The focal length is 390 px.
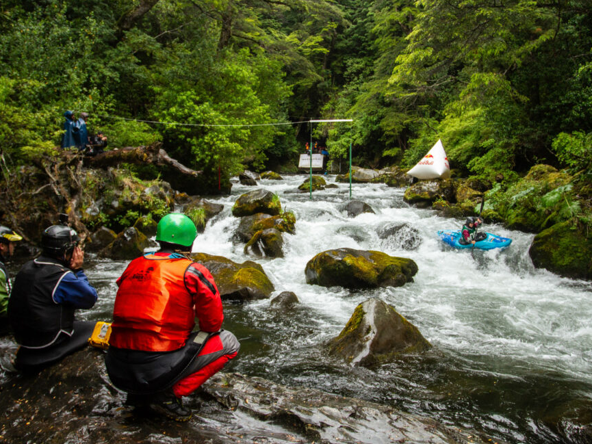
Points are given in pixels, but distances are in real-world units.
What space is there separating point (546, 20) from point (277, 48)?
1770 centimetres

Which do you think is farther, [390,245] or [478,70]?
[478,70]

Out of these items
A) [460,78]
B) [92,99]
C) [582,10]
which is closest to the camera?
[582,10]

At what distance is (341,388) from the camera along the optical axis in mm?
4438

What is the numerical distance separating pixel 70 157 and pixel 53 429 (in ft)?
35.0

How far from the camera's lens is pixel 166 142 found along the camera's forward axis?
1738 cm

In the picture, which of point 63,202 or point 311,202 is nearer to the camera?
point 63,202

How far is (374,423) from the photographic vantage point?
3273 millimetres

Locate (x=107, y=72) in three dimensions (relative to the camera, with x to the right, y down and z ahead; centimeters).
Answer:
(-771, -612, 1600)

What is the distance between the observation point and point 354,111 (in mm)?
29482

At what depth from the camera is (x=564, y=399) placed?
4.22 m

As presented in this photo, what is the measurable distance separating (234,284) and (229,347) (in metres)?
4.67

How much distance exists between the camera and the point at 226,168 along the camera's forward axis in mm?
17937

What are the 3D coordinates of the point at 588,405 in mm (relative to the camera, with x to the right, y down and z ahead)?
(2974, 1862, 3914)

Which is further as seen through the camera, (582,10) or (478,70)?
(478,70)

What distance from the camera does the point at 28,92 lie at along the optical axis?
1207 centimetres

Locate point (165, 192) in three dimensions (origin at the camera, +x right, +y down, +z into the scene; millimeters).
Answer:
(-4792, -1080, 14322)

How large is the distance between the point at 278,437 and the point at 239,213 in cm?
1113

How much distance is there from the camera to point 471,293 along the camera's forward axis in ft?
27.3

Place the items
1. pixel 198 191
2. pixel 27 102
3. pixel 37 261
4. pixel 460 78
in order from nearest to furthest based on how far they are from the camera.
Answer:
pixel 37 261 → pixel 27 102 → pixel 198 191 → pixel 460 78

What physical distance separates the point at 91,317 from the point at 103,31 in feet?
48.6

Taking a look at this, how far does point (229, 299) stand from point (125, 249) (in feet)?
14.9

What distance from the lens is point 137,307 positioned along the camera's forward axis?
2.65 meters
